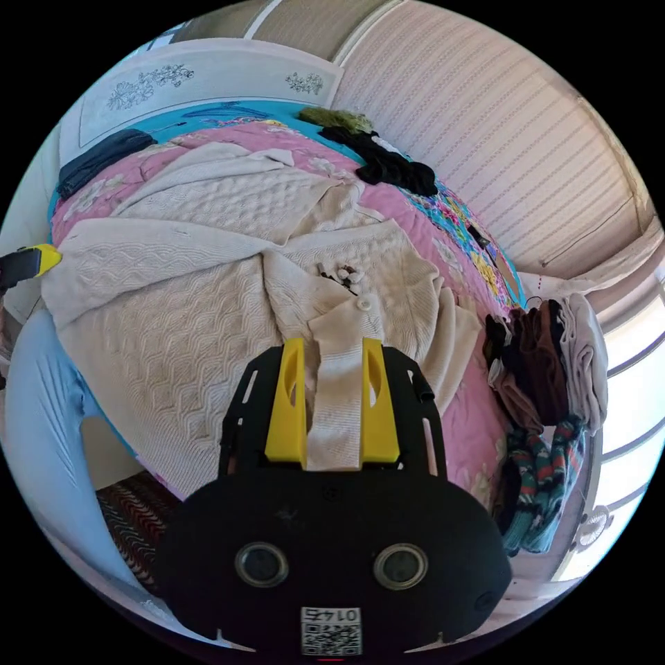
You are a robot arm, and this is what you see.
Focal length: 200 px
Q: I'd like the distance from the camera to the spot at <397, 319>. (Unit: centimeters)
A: That's 27.8 centimeters.
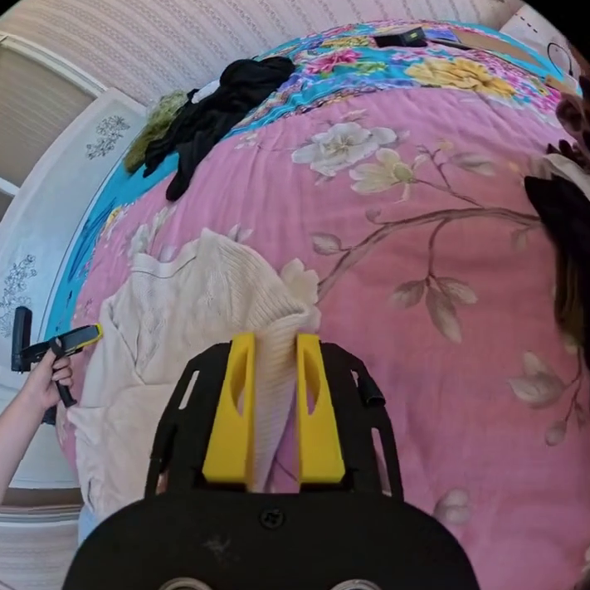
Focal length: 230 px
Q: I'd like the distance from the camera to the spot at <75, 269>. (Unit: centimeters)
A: That's 78.7 centimeters.
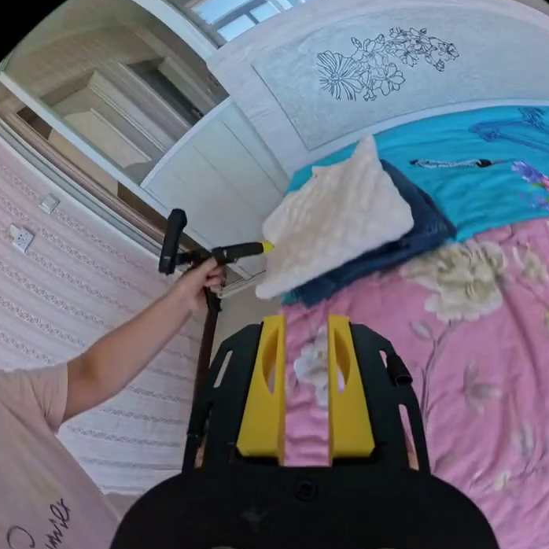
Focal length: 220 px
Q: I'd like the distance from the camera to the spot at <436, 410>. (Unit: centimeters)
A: That's 21.0 centimeters.
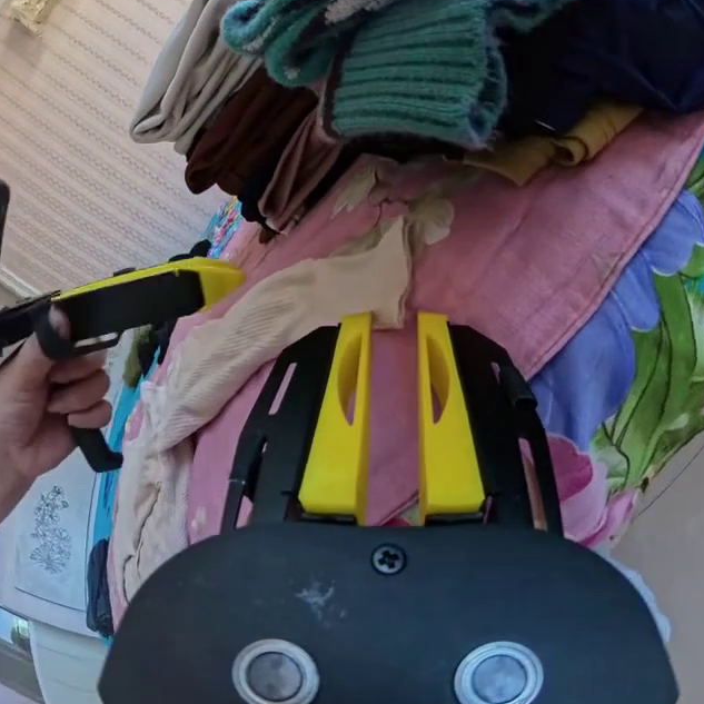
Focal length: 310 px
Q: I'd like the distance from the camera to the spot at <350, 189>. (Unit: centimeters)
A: That's 31.8 centimeters.
